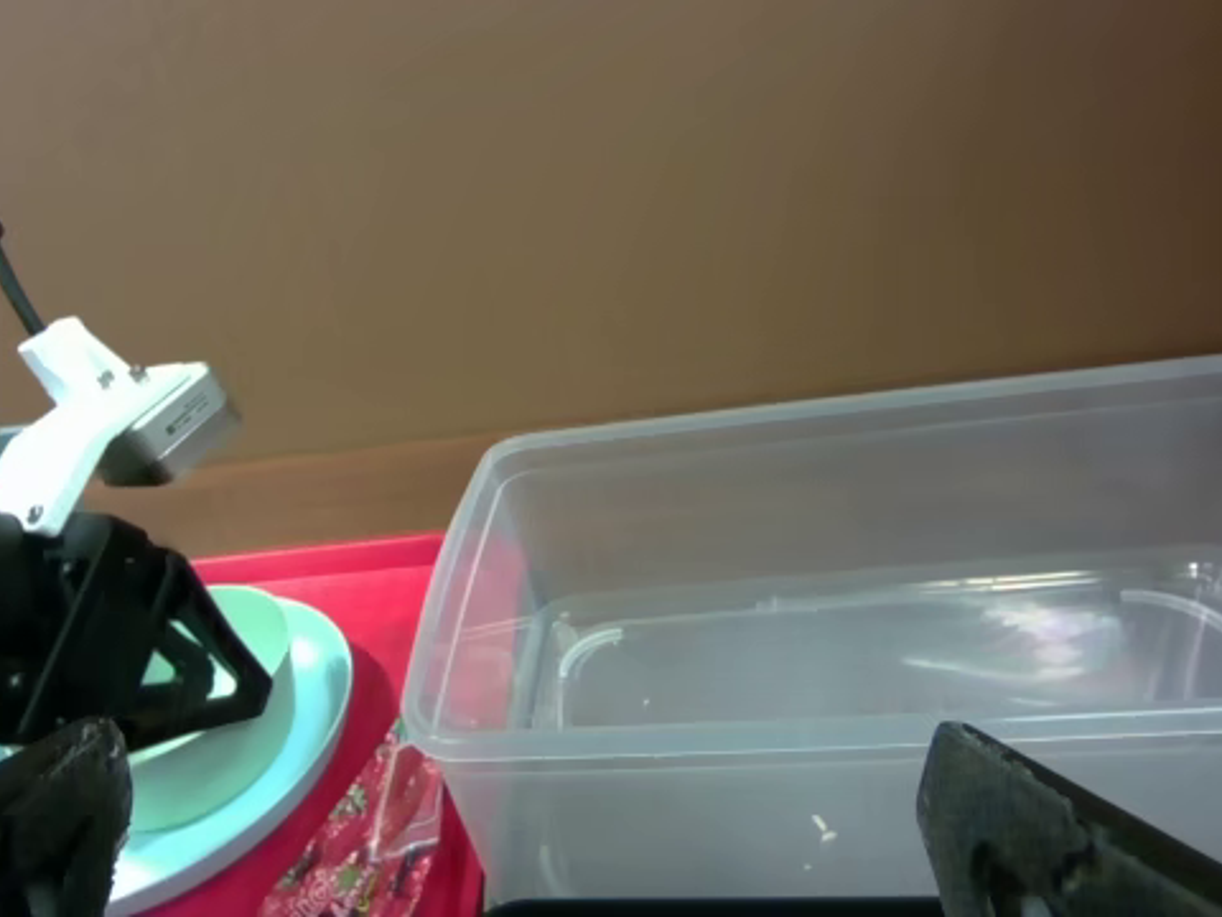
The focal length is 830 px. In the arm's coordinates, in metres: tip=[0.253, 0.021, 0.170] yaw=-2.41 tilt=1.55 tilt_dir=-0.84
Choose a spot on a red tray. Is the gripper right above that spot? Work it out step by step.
Red tray: at (360, 582)
Spot straight below the gripper: below the picture
Error right in the picture ≈ -0.128 m
Error up in the picture ≈ 0.320 m
Picture right, in the arm's axes = (cos(yaw), sin(yaw)) = (cos(-2.41), sin(-2.41)) = (-0.744, -0.668)
Picture up, in the arm's axes = (-sin(yaw), cos(yaw)) = (0.668, -0.744)
Move = error right × picture right + error up × picture up = -0.128 × (-0.744, -0.668) + 0.320 × (0.668, -0.744) = (0.309, -0.153) m
New position = tip + move = (0.253, 0.021) + (0.309, -0.153) = (0.562, -0.132) m
Distance to move = √(0.309² + (-0.153)²) = 0.345 m
Lined up (within 0.02 m)? 0.345 ≥ 0.02, so no
